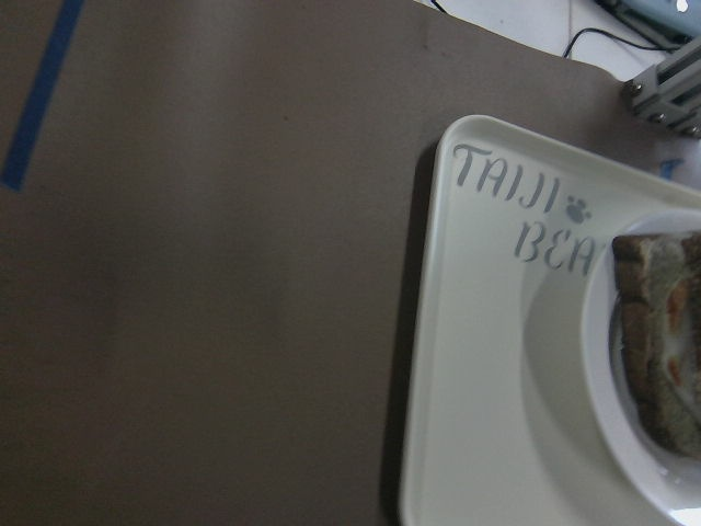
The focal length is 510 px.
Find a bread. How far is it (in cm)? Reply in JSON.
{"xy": [658, 267], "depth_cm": 31.0}
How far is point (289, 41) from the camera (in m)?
0.308
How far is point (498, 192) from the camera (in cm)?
32.7
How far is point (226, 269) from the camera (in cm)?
26.4
